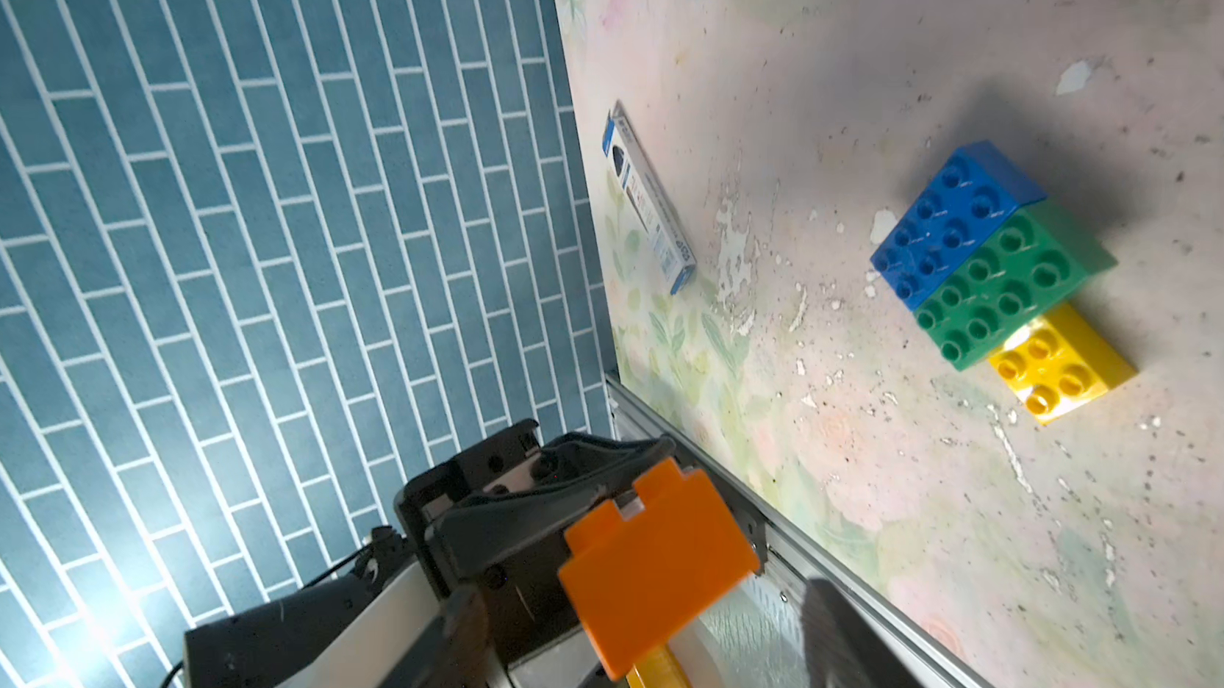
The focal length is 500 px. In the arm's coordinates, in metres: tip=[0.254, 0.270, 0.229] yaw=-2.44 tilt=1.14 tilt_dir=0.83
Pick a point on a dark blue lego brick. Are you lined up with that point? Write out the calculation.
Dark blue lego brick: pixel (978, 189)
Spot straight below the gripper: (1210, 323)
Offset right in the image ≈ -0.068 m
Offset up in the image ≈ 0.028 m
Image right, in the arm's axes = (cos(yaw), sin(yaw)) = (cos(-2.44), sin(-2.44)) = (-0.764, -0.645)
Image up, in the arm's axes = (-sin(yaw), cos(yaw)) = (0.645, -0.764)
Move = offset right * image right + offset up * image up = -0.068 * (-0.764, -0.645) + 0.028 * (0.645, -0.764) = (0.070, 0.022) m
Target = tip + move = (0.254, 0.270) + (0.070, 0.022) = (0.324, 0.292) m
Distance to move = sqrt(0.070^2 + 0.022^2) = 0.073 m
Lined up (within 0.02 m)? 0.073 >= 0.02, so no
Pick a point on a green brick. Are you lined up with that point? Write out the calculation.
Green brick: pixel (1037, 259)
Spot straight below the gripper: (1210, 323)
Offset right in the image ≈ -0.039 m
Offset up in the image ≈ 0.012 m
Image right, in the arm's axes = (cos(yaw), sin(yaw)) = (cos(-2.44), sin(-2.44)) = (-0.764, -0.645)
Image up, in the arm's axes = (-sin(yaw), cos(yaw)) = (0.645, -0.764)
Move = offset right * image right + offset up * image up = -0.039 * (-0.764, -0.645) + 0.012 * (0.645, -0.764) = (0.038, 0.016) m
Target = tip + move = (0.254, 0.270) + (0.038, 0.016) = (0.292, 0.286) m
Distance to move = sqrt(0.038^2 + 0.016^2) = 0.041 m
Lined up (within 0.02 m)? 0.041 >= 0.02, so no
